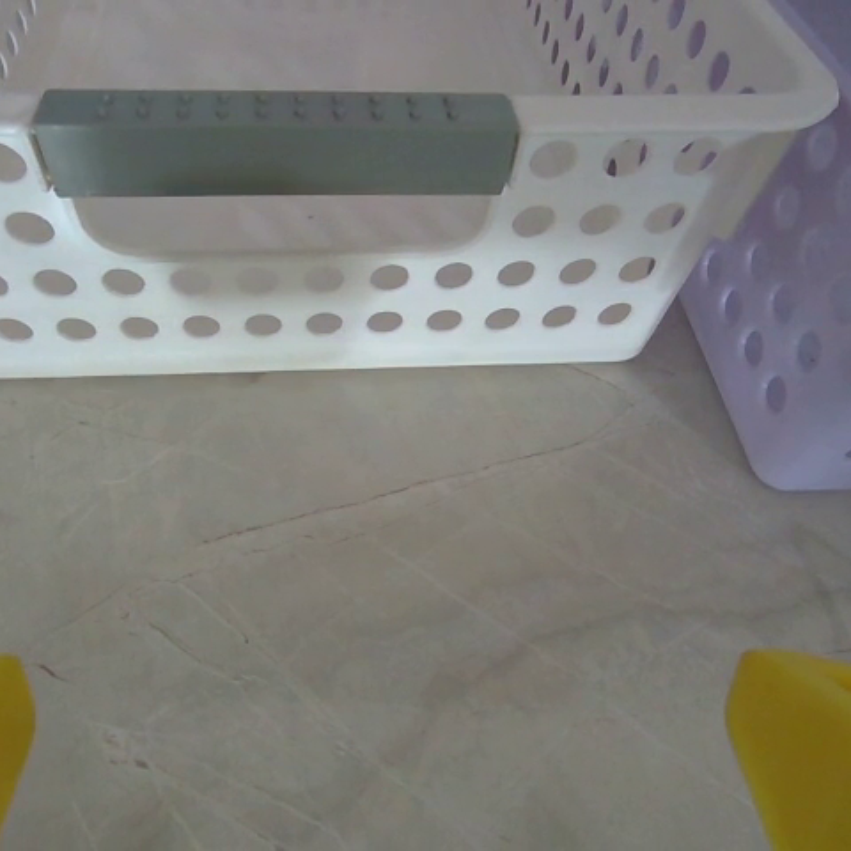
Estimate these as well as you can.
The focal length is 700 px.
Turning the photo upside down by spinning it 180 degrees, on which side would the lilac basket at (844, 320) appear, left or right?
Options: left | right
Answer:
left
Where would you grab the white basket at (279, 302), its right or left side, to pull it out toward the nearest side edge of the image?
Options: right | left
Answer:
left
